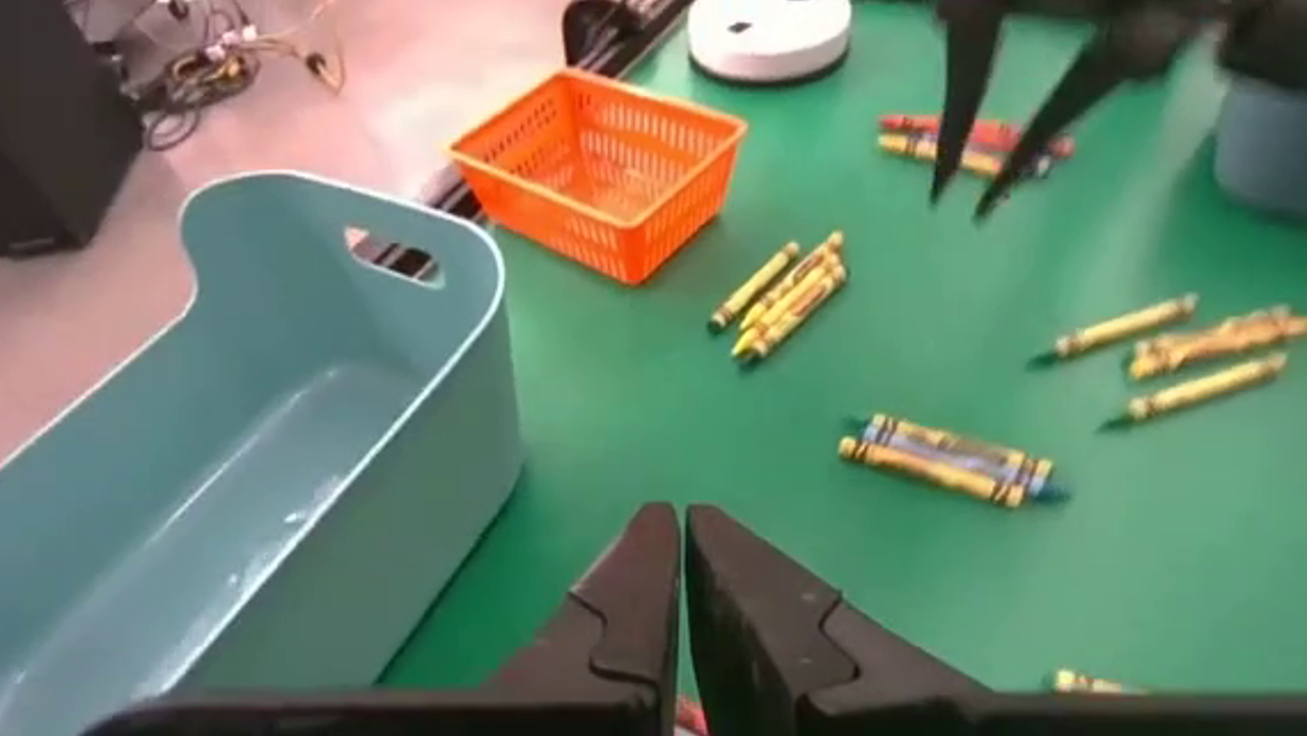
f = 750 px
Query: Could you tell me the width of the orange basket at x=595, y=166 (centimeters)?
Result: 16.1 centimeters
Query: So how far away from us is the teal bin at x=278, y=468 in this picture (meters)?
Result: 0.380 meters
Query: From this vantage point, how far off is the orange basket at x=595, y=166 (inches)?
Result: 20.1 inches
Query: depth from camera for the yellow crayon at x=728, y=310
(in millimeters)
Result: 406 millimeters
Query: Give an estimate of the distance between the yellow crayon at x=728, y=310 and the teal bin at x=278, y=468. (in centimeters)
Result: 25.0 centimeters
